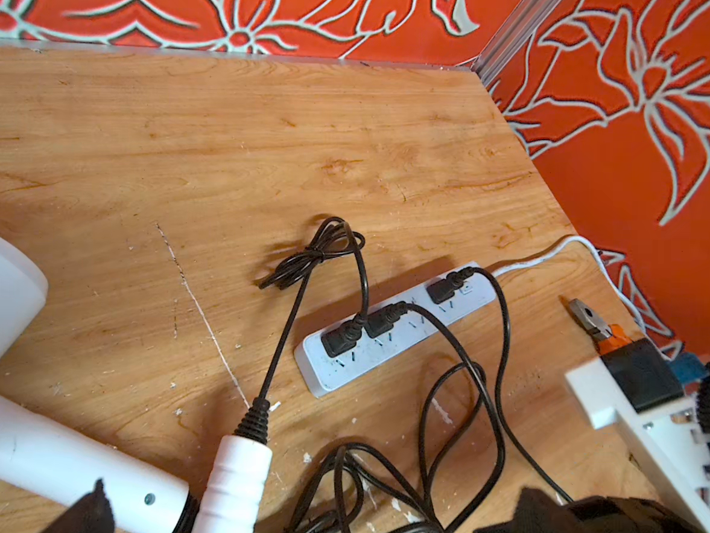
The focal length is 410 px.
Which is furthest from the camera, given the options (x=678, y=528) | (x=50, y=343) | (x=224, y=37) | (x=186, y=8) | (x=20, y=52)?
(x=224, y=37)

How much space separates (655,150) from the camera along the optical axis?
2.025 ft

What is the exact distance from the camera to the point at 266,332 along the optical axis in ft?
1.07

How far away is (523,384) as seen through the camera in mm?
442

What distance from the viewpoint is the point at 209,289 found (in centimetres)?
32.0

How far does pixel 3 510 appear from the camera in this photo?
0.20m

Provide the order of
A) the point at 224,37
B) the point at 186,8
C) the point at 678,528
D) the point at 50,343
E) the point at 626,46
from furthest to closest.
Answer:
1. the point at 626,46
2. the point at 224,37
3. the point at 186,8
4. the point at 50,343
5. the point at 678,528

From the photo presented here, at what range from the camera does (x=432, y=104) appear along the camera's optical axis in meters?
0.61

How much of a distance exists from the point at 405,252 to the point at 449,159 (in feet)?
0.60

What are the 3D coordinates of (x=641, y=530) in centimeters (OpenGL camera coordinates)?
(13.2, -11.6, -20.2)

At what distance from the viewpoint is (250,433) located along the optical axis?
0.805ft

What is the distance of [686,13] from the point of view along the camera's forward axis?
57.0 centimetres

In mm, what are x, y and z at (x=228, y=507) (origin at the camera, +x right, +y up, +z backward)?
(-72, -128, -218)

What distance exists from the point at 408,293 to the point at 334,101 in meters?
0.25

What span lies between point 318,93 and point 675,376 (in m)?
0.42

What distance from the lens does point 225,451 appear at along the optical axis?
0.23 meters

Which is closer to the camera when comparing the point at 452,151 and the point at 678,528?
the point at 678,528

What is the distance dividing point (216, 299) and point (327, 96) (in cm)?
29.6

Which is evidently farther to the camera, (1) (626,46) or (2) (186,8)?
(1) (626,46)

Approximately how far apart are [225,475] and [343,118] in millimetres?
397

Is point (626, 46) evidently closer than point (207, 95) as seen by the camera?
No

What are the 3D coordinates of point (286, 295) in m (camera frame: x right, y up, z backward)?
(-0.061, -0.024, -0.353)

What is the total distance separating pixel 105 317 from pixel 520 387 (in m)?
0.39
